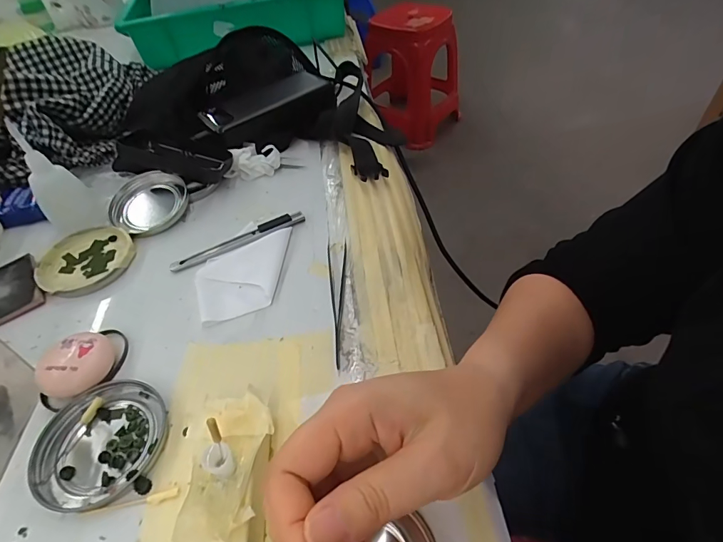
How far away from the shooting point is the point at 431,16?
5.533 feet

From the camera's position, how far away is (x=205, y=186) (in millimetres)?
437

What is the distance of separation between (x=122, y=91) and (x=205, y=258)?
0.30 m

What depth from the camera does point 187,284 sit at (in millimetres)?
352

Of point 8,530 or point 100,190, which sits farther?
point 100,190

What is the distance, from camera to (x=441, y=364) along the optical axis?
28.9 cm

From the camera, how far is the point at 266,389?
0.28m

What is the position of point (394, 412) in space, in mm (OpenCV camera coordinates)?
(14, 59, 174)

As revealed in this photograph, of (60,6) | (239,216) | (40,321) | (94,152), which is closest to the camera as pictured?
(40,321)

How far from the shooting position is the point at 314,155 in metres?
0.47

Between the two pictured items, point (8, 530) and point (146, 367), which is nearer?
point (8, 530)

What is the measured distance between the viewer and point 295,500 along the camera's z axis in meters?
0.15

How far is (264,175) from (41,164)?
197 millimetres

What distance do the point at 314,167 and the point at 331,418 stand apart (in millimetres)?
336

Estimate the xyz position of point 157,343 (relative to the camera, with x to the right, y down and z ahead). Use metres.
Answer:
(-0.157, 0.056, 0.318)

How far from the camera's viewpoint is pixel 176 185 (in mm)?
428

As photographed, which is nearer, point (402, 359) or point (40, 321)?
point (402, 359)

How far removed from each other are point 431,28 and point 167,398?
1.76 m

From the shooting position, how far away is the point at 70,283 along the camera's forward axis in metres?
0.36

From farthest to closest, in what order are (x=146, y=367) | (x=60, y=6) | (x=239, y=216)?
(x=60, y=6)
(x=239, y=216)
(x=146, y=367)

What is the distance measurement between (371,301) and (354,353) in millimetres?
46

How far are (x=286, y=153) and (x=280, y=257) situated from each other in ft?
0.51

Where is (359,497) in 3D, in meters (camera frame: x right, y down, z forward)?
(-0.001, 0.084, 0.154)
